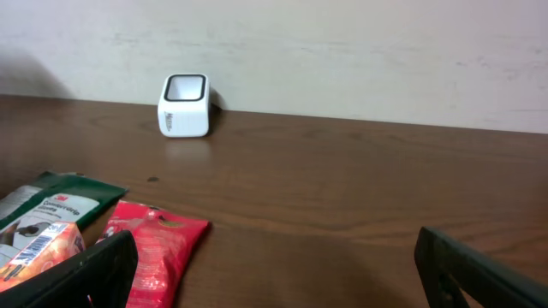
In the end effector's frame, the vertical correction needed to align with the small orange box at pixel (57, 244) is 10 cm down.
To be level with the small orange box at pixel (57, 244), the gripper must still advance 11 cm.
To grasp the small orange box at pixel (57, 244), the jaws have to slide left.
